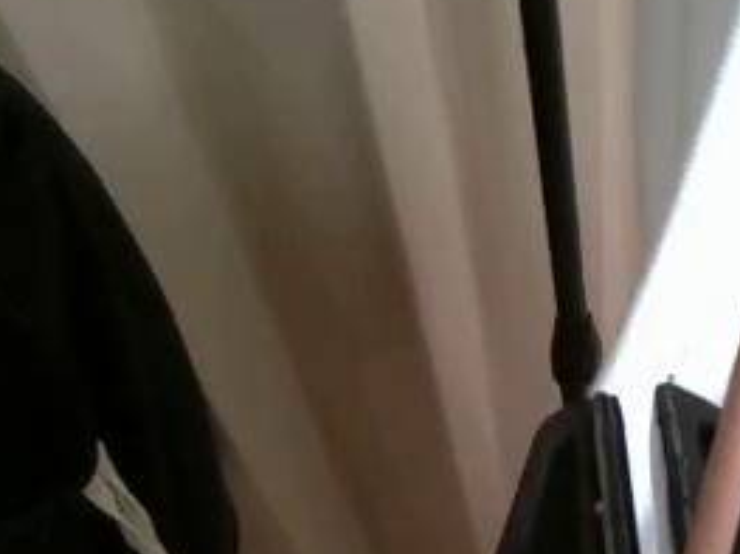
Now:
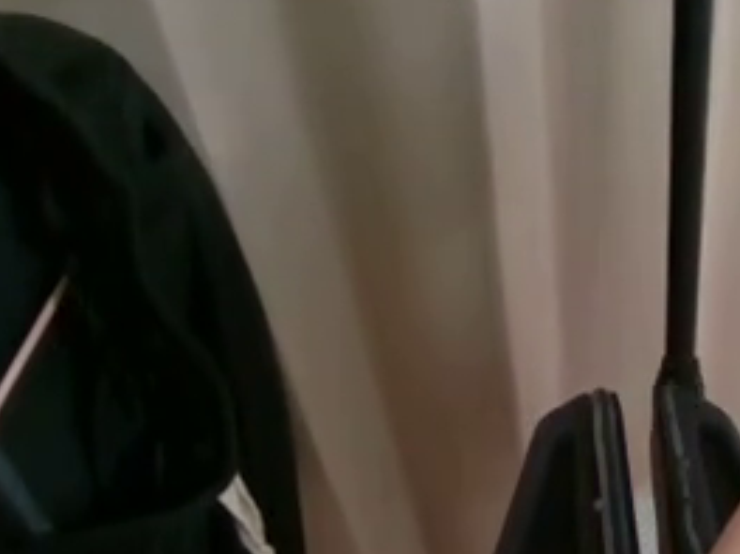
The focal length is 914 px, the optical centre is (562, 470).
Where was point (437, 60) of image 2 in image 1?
[310, 32]
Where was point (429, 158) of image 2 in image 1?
[315, 135]
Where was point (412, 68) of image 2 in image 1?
[285, 43]
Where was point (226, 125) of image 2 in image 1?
[93, 114]
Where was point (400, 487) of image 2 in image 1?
[330, 473]
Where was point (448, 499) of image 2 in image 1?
[381, 480]
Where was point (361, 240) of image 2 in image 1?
[255, 224]
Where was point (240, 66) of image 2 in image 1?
[100, 51]
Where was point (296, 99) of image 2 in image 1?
[165, 83]
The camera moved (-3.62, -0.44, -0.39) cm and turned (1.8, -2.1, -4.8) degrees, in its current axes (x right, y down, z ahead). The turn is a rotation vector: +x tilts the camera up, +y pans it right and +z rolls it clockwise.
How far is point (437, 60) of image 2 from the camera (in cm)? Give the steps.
Match in image 1: (310, 32)
Lens distortion: small
With the camera's turn undone = (310, 32) rotated by (-1.8, 2.1, 4.8) degrees = (384, 53)
Shift in x = 384 - 437 = -53 px
Pixels from centre = 384 - 562 = -178 px
Depth = (focal length * move right - pixels from centre * move ahead) / shift = (914 * (-3.62) - (-178) * (-0.39)) / (-53) = (-3308.68 - 69.42) / (-53) = -3378.1 / (-53) = 63.7 cm
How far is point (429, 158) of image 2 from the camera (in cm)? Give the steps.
Match in image 1: (315, 135)
Lens distortion: small
With the camera's turn undone = (315, 135) rotated by (-1.8, 2.1, 4.8) degrees = (380, 152)
Shift in x = 380 - 429 = -49 px
Pixels from centre = 380 - 562 = -182 px
Depth = (focal length * move right - pixels from centre * move ahead) / shift = (914 * (-3.62) - (-182) * (-0.39)) / (-49) = (-3308.68 - 70.98) / (-49) = -3379.66 / (-49) = 69.0 cm
